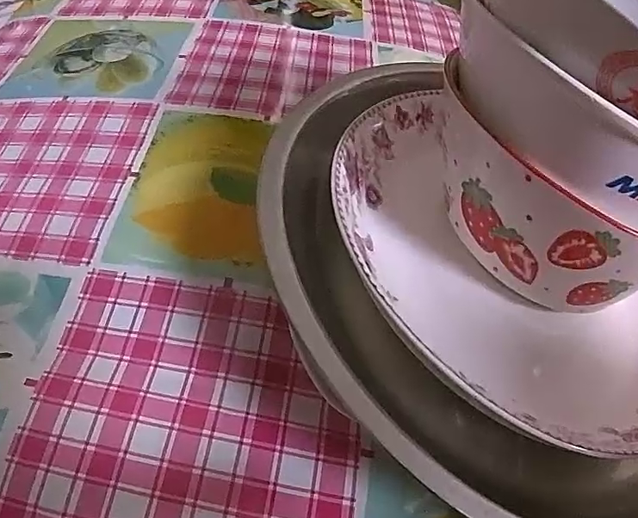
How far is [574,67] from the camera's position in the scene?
12.6 centimetres

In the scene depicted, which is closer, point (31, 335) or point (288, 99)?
point (31, 335)

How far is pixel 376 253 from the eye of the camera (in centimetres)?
20.0

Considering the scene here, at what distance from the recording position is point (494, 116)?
6.20 inches

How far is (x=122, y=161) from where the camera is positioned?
0.874ft

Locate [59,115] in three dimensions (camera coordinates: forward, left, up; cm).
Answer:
(28.6, 14.7, 9.5)

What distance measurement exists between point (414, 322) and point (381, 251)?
0.032 meters

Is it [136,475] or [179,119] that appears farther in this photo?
[179,119]

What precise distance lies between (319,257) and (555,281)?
0.279ft

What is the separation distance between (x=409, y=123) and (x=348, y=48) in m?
0.163

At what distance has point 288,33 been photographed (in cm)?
37.9

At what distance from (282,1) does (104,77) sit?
0.587 feet

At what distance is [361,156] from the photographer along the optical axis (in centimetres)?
22.0

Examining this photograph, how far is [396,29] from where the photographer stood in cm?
41.0

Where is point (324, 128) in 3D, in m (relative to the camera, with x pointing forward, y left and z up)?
(0.213, -0.004, 0.054)

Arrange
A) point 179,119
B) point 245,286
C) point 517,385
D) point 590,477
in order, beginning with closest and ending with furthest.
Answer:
point 590,477 → point 517,385 → point 245,286 → point 179,119

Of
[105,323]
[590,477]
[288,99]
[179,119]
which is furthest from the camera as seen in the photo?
[288,99]

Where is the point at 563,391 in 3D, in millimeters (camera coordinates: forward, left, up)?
(177, -92, -42)

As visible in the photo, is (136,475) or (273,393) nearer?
(136,475)

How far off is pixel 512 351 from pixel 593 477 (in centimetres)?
5.4

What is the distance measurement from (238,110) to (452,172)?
0.155 metres

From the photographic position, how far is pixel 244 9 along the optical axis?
0.396 m

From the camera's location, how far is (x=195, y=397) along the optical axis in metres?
0.187
